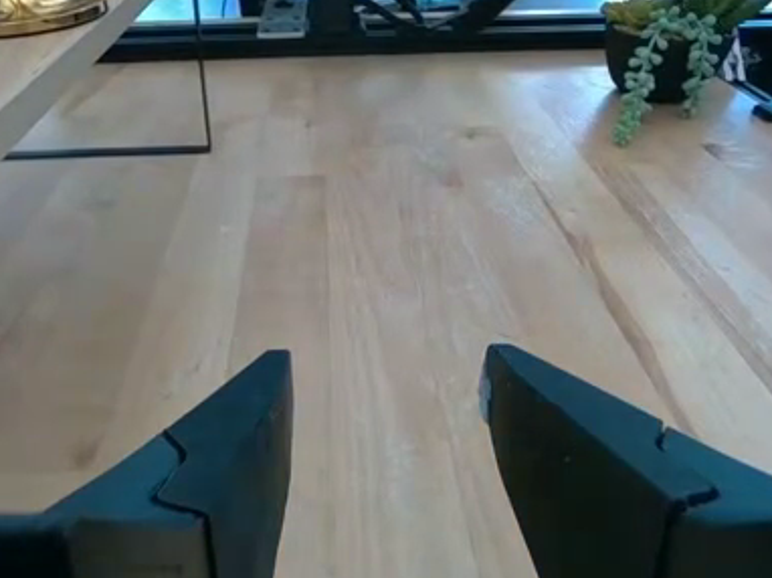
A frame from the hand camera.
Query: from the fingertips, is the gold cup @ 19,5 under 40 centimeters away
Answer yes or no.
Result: yes
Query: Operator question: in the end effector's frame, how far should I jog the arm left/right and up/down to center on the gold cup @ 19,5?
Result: left by 12.2 centimeters, up by 6.0 centimeters
